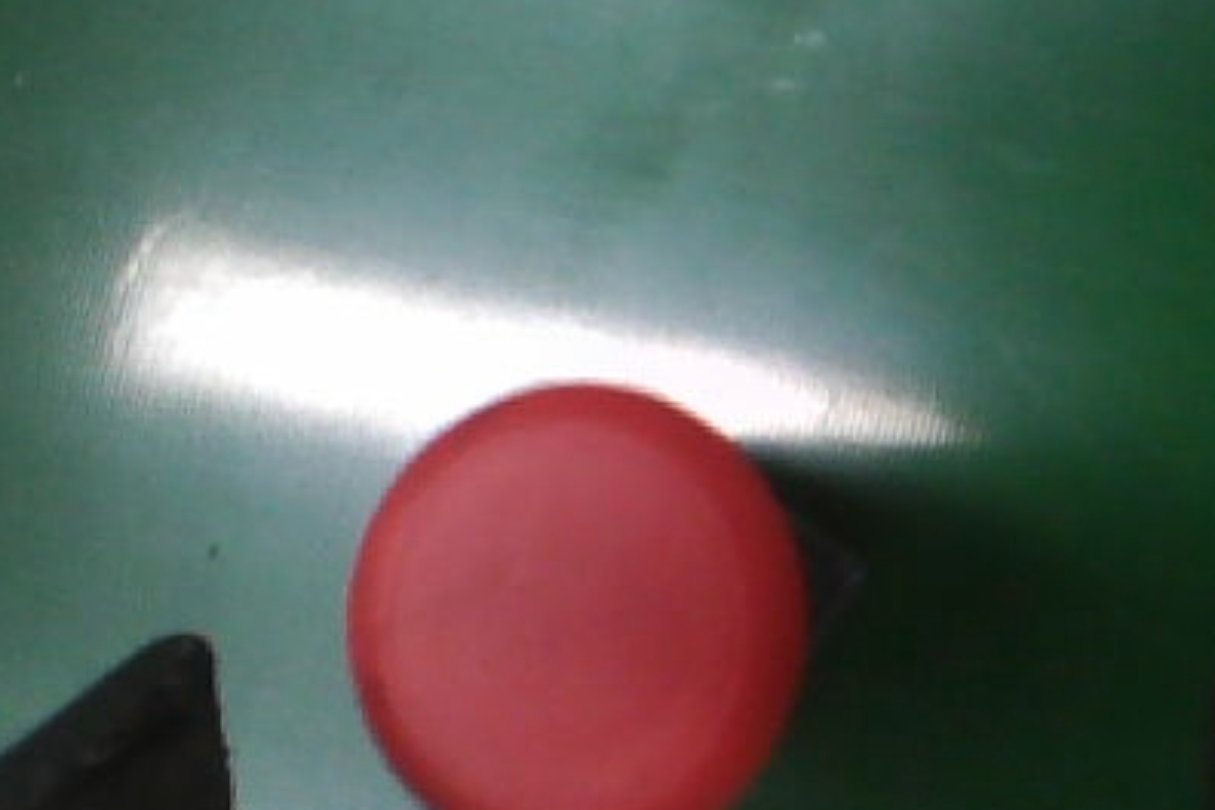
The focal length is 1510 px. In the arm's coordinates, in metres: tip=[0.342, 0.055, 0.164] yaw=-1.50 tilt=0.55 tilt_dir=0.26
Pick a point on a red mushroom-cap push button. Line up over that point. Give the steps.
Red mushroom-cap push button: at (578, 624)
Going straight down, the gripper lands at: (750, 743)
Error right in the picture ≈ -0.013 m
Error up in the picture ≈ 0.009 m
Picture right, in the arm's axes = (cos(yaw), sin(yaw)) = (cos(-1.50), sin(-1.50)) = (0.071, -0.997)
Picture up, in the arm's axes = (-sin(yaw), cos(yaw)) = (0.997, 0.071)
Move = error right × picture right + error up × picture up = -0.013 × (0.071, -0.997) + 0.009 × (0.997, 0.071) = (0.008, 0.014) m
Goal = tip + move = (0.342, 0.055) + (0.008, 0.014) = (0.350, 0.069) m
Length of the move = √(0.008² + 0.014²) = 0.016 m
Lined up before the move (within 0.02 m)? 0.016 < 0.02, so yes
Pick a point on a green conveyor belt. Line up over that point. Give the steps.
Green conveyor belt: at (968, 182)
Going straight down, the gripper lands at: (750, 743)
Error right in the picture ≈ 0.023 m
Error up in the picture ≈ 0.065 m
Picture right, in the arm's axes = (cos(yaw), sin(yaw)) = (cos(-1.50), sin(-1.50)) = (0.071, -0.997)
Picture up, in the arm's axes = (-sin(yaw), cos(yaw)) = (0.997, 0.071)
Move = error right × picture right + error up × picture up = 0.023 × (0.071, -0.997) + 0.065 × (0.997, 0.071) = (0.066, -0.018) m
Goal = tip + move = (0.342, 0.055) + (0.066, -0.018) = (0.408, 0.037) m
Length of the move = √(0.066² + (-0.018)²) = 0.068 m
Lined up before the move (within 0.02 m)? 0.068 ≥ 0.02, so no
